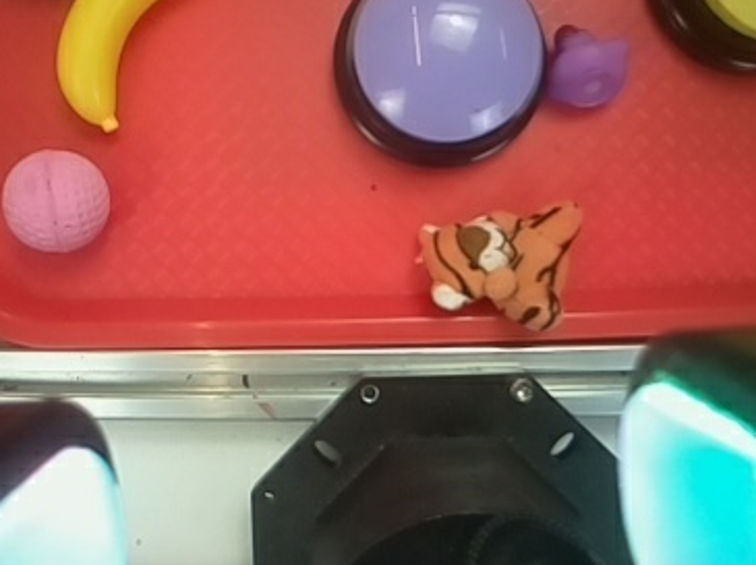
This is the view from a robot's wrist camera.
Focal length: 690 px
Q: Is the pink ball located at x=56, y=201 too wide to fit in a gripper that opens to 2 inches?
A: no
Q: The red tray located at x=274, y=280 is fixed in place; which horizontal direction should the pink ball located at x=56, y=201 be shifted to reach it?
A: right
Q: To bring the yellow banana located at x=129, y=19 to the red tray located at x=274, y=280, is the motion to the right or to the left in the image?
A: right
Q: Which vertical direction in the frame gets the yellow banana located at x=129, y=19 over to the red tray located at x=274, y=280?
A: down
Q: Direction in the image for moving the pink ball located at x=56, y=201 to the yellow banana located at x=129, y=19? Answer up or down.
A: up
